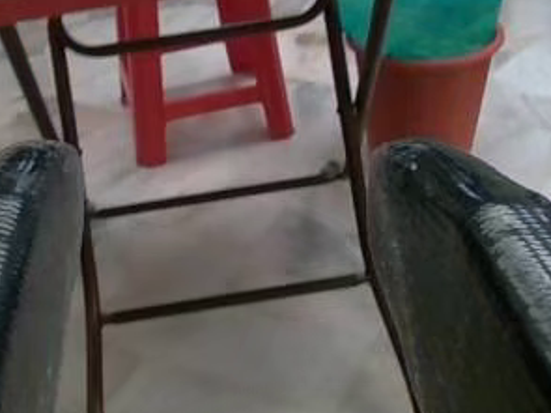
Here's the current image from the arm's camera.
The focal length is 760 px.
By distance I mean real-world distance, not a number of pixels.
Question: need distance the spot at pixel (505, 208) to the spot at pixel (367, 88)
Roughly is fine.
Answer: 879 millimeters

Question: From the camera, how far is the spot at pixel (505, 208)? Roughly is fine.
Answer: 77 millimeters

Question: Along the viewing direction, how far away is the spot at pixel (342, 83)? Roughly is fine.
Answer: 982 millimeters

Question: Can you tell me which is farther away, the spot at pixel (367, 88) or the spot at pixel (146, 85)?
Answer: the spot at pixel (146, 85)

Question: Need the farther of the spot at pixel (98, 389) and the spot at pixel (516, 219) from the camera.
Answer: the spot at pixel (98, 389)

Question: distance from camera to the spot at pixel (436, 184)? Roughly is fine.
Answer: 85 millimeters

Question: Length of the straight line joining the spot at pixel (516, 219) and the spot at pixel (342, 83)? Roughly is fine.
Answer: 923 millimeters

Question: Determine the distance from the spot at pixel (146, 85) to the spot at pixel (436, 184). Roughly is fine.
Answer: 1379 millimeters

